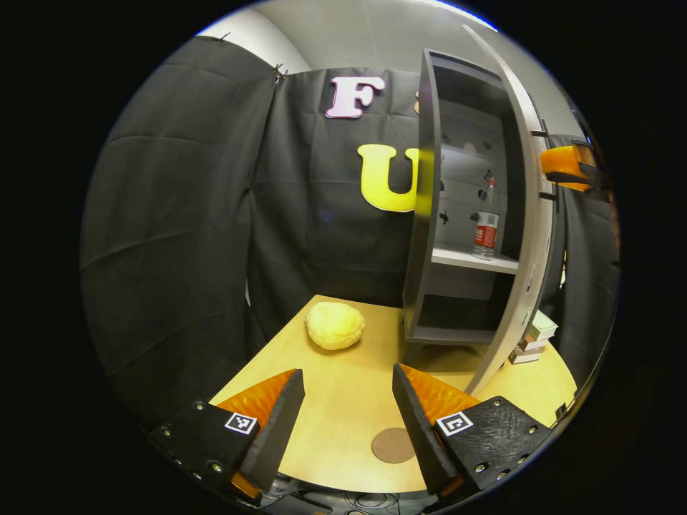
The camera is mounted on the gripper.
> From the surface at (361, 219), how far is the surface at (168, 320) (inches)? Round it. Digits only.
37
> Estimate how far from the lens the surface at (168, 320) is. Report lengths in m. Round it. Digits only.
0.67
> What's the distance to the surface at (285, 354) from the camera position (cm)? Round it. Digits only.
59
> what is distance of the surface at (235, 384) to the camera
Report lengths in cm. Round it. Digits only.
43
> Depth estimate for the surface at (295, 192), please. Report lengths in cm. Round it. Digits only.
100
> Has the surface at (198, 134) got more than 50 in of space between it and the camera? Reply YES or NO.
NO
